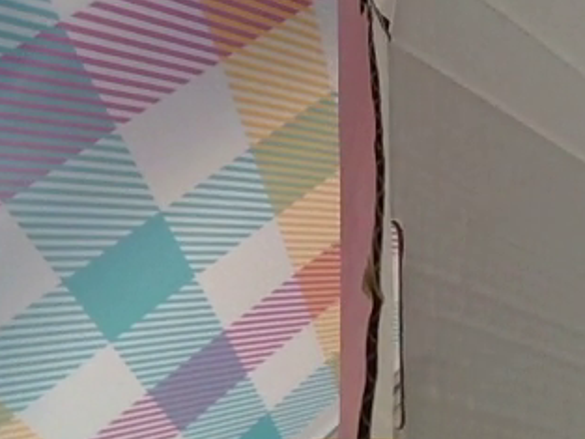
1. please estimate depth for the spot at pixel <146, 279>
roughly 59.7 cm
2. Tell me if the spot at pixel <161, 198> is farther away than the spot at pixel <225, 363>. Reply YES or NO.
NO
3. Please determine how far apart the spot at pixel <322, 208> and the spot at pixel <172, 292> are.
roughly 16.2 cm
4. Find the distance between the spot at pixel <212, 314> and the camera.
roughly 67.4 cm
